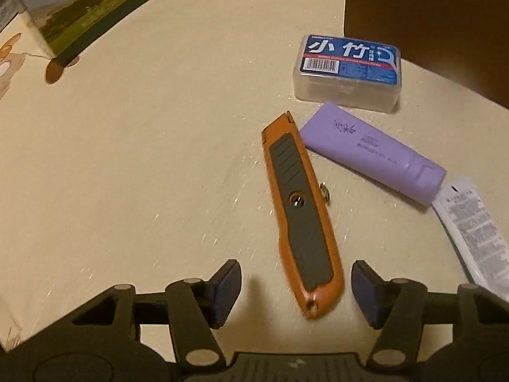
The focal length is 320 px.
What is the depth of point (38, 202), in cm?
22.3
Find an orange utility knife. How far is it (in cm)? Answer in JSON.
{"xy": [309, 253], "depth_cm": 18.4}
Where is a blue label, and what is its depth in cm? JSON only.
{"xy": [328, 57], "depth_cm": 23.5}
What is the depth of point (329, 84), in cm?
23.5
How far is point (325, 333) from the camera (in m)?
0.180
